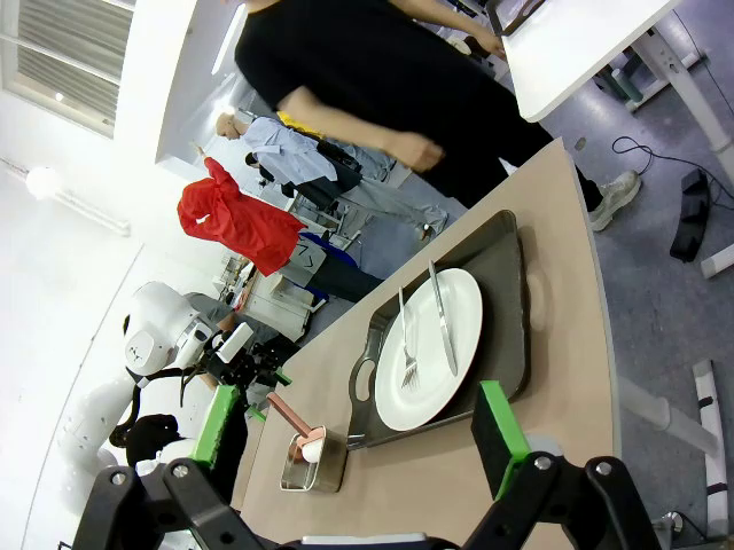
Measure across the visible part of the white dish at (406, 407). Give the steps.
Physical size: about 25.4 cm
Edges: (390, 427), (467, 273)
Size in pixels = sqrt((467 - 390)^2 + (427 - 273)^2) = 172 px
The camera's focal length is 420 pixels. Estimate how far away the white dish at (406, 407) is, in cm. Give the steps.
Depth = focal length * physical size / size in pixels = 420 * 25.4 / 172 = 62.0 cm
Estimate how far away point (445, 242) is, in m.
0.757
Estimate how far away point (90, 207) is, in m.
4.444
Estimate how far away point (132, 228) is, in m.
5.024
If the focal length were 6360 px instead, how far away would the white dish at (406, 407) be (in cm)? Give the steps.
Depth = focal length * physical size / size in pixels = 6360 * 25.4 / 172 = 939.2 cm
